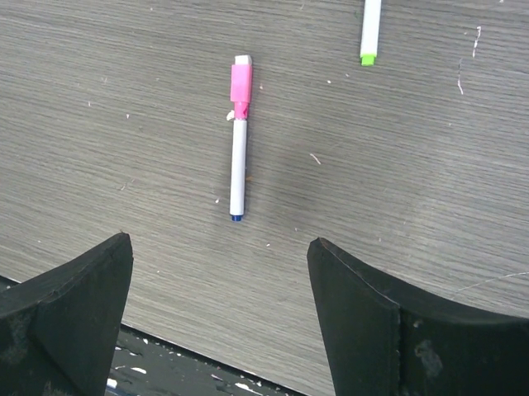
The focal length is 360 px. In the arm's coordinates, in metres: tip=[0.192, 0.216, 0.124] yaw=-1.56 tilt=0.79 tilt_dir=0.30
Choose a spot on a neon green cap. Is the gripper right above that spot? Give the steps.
Neon green cap: pixel (368, 58)
Going straight down, the gripper lands at: (265, 208)
Gap right in the image ≈ 0.065 m
Gap up in the image ≈ 0.097 m
Image right, in the arm's axes = (cos(yaw), sin(yaw)) = (cos(-1.56), sin(-1.56)) = (0.011, -1.000)
Image up, in the arm's axes = (-sin(yaw), cos(yaw)) = (1.000, 0.011)
Move = gap right × image right + gap up × image up = 0.065 × (0.011, -1.000) + 0.097 × (1.000, 0.011) = (0.098, -0.064) m
Goal = tip + move = (0.192, 0.216) + (0.098, -0.064) = (0.290, 0.152) m
Distance to move = √(0.098² + (-0.064)²) = 0.117 m
Lined up (within 0.02 m)? 0.117 ≥ 0.02, so no
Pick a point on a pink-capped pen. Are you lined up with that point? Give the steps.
Pink-capped pen: pixel (241, 69)
Going straight down, the gripper lands at: (265, 208)
Gap right in the image ≈ -0.013 m
Gap up in the image ≈ 0.093 m
Image right, in the arm's axes = (cos(yaw), sin(yaw)) = (cos(-1.56), sin(-1.56)) = (0.011, -1.000)
Image up, in the arm's axes = (-sin(yaw), cos(yaw)) = (1.000, 0.011)
Move = gap right × image right + gap up × image up = -0.013 × (0.011, -1.000) + 0.093 × (1.000, 0.011) = (0.093, 0.014) m
Goal = tip + move = (0.192, 0.216) + (0.093, 0.014) = (0.285, 0.230) m
Distance to move = √(0.093² + 0.014²) = 0.094 m
Lined up (within 0.02 m)? 0.094 ≥ 0.02, so no
